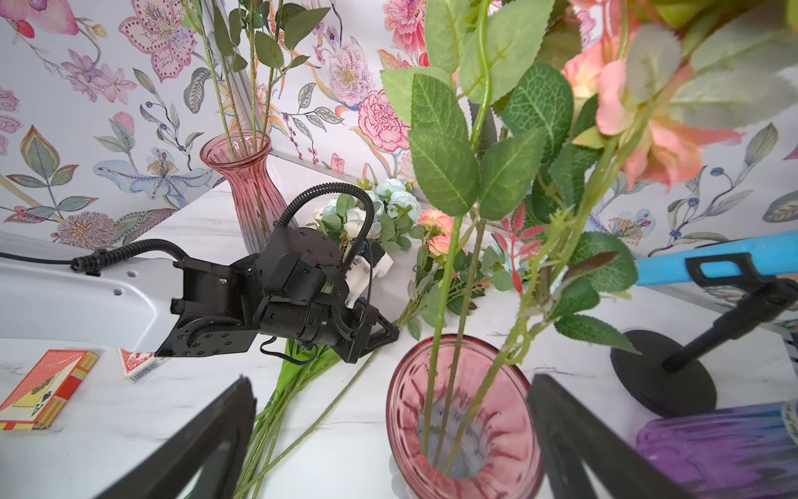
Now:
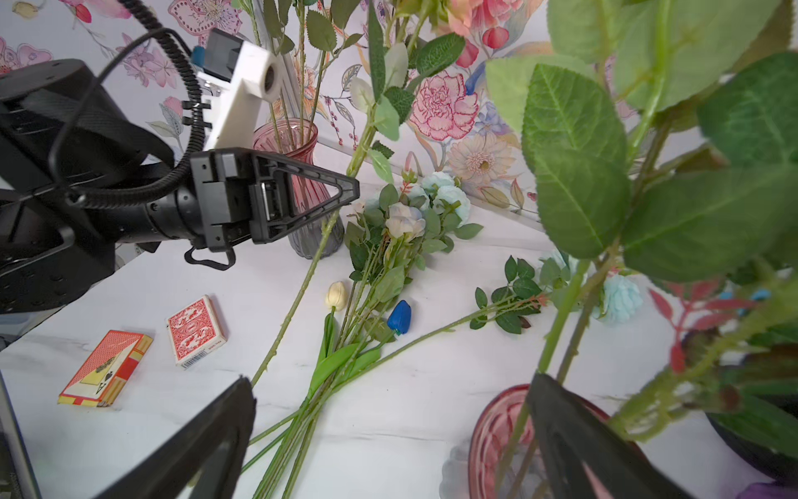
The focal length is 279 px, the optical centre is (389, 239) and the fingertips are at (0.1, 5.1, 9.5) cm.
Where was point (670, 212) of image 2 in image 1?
[492, 171]
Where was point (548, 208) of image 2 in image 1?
[423, 177]
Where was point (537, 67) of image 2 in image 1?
[414, 75]
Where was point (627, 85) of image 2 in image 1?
[468, 87]
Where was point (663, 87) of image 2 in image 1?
[488, 87]
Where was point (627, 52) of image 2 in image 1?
[466, 64]
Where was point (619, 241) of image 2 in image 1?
[477, 201]
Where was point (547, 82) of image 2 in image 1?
[421, 86]
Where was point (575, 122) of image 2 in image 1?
[439, 114]
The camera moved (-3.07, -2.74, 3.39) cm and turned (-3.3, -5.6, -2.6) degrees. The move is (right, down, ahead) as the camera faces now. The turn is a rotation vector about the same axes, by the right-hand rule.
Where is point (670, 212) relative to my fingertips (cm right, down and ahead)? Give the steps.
Match in image 1: (492, 171)
Lens distortion: small
Corrected for the turn = (492, 171) rotated by (3.3, 5.6, 2.6) degrees = (530, 156)
Parallax in x = 530 - 670 = -140 px
Pixels from centre = 530 - 389 = 141 px
Depth = (focal length × move right - pixels from centre × move ahead) / parallax = (279 × (-3.07) - 141 × 3.39) / (-140) = (-856.53 - 477.99) / (-140) = -1334.52 / (-140) = 9.5 cm
Right of the camera = (x - centre x) × depth / focal length = (670 - 389) × 9.5 / 279 = 9.6 cm
Down from the camera = (y - centre y) × depth / focal length = (212 - 239) × 9.5 / 279 = -0.9 cm
From the fingertips = (right, down, depth) - fingertips = (9.6, -0.9, 9.5) - (0.1, 5.1, 9.5) = (9.5, -6.0, 0.0) cm
Between the fingers? no
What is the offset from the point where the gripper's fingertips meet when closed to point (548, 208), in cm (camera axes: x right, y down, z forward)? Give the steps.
Match in image 1: (423, 177)
Lens distortion: small
Corrected for the turn = (423, 177) rotated by (3.3, 5.6, 2.6) degrees = (455, 161)
Parallax in x = 455 - 548 = -93 px
Pixels from centre = 455 - 389 = 66 px
Depth = (focal length × move right - pixels from centre × move ahead) / parallax = (279 × (-3.07) - 66 × 3.39) / (-93) = (-856.53 - 223.74) / (-93) = -1080.27 / (-93) = 11.6 cm
Right of the camera = (x - centre x) × depth / focal length = (548 - 389) × 11.6 / 279 = 6.6 cm
Down from the camera = (y - centre y) × depth / focal length = (208 - 239) × 11.6 / 279 = -1.3 cm
From the fingertips = (right, down, depth) - fingertips = (6.6, -1.3, 11.6) - (0.1, 5.1, 9.5) = (6.5, -6.4, 2.1) cm
Between the fingers? no
